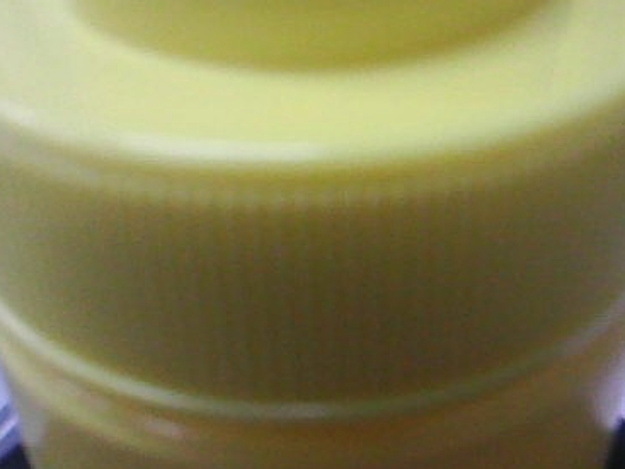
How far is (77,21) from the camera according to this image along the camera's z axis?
6.9cm

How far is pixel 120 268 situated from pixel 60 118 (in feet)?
0.036

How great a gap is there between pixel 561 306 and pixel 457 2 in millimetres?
26

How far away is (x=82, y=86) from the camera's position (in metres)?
0.059

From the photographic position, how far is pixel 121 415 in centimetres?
6.2

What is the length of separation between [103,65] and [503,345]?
0.036 m

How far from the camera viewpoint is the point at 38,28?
0.069 m

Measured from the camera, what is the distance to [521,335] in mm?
63

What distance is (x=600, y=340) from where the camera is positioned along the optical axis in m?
0.079

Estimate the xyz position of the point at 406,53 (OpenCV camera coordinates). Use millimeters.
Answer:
(7, -13, 62)

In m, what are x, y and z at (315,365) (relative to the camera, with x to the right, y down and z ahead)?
(0.000, 0.009, 0.055)

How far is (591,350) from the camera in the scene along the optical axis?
7.7 centimetres

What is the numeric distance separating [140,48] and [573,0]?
0.151 ft

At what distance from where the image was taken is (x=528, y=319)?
6.3cm

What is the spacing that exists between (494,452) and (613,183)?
27mm

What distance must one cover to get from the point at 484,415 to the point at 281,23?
32 mm

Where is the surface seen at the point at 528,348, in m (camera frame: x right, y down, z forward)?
(0.017, 0.009, 0.065)

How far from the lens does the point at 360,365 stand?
55mm
